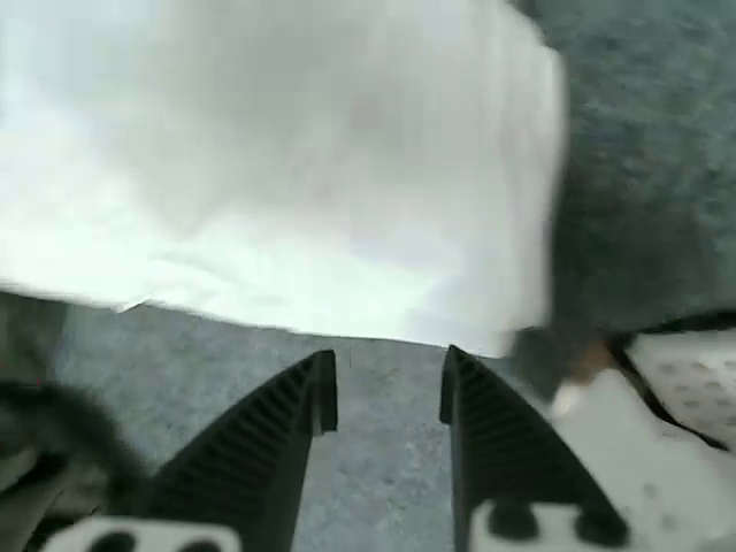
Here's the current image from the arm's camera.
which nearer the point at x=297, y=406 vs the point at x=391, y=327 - the point at x=297, y=406
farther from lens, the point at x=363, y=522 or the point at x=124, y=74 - the point at x=363, y=522
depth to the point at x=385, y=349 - 8.5 inches
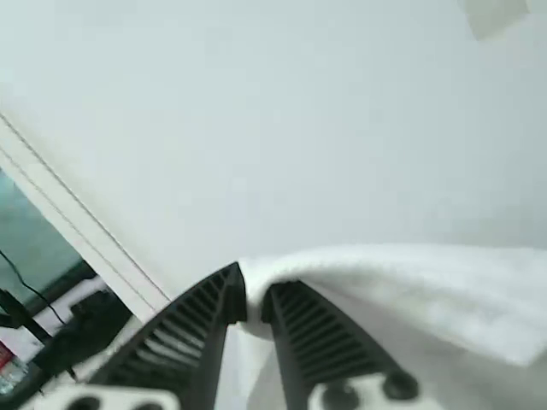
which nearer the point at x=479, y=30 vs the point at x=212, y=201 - the point at x=479, y=30
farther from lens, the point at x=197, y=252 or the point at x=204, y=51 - the point at x=197, y=252
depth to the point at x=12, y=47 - 21.1 inches
